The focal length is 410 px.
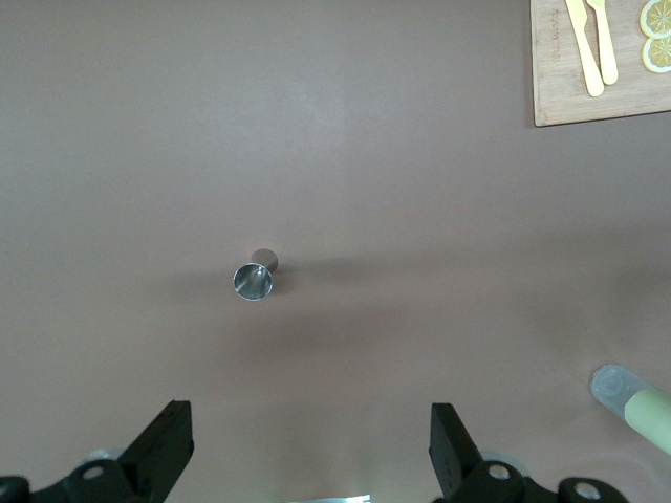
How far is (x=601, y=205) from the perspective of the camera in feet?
2.073

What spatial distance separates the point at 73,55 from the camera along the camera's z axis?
1.764 feet

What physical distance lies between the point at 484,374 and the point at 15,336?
2.433ft

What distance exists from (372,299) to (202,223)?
0.921 ft

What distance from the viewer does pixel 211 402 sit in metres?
0.654

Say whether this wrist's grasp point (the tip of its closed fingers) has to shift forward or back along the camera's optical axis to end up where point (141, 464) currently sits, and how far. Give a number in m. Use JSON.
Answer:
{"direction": "back", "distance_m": 0.051}

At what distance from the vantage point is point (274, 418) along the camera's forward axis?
0.668 metres

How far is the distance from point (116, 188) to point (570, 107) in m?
0.662

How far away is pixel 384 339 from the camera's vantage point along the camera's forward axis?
653mm

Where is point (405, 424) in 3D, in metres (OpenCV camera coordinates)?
(0.112, 0.287, 0.687)

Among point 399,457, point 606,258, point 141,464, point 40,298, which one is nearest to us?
point 141,464

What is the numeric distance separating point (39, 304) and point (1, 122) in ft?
0.854

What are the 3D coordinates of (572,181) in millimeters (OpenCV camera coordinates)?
(360, -114, 621)

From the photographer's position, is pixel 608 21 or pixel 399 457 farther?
pixel 399 457

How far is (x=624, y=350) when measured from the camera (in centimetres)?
68.7

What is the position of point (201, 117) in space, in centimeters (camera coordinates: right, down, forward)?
(-19.2, -19.3, 56.5)

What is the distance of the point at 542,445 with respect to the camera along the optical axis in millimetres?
715

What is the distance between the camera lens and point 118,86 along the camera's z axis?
1.803 feet

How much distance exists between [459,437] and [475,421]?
651 mm

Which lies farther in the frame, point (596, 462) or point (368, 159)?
point (596, 462)

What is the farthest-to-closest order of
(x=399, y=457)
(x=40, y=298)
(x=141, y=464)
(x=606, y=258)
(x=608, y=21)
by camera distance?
(x=399, y=457) → (x=606, y=258) → (x=40, y=298) → (x=608, y=21) → (x=141, y=464)

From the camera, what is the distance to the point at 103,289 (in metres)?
0.605

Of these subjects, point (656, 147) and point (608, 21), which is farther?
point (656, 147)

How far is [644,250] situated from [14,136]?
95.8 cm

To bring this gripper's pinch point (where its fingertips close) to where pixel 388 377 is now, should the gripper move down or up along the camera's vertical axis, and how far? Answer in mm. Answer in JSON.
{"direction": "down", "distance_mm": 138}

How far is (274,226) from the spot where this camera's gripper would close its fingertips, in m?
0.460

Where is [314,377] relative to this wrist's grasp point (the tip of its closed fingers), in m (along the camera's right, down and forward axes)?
(-0.031, 0.135, 0.494)
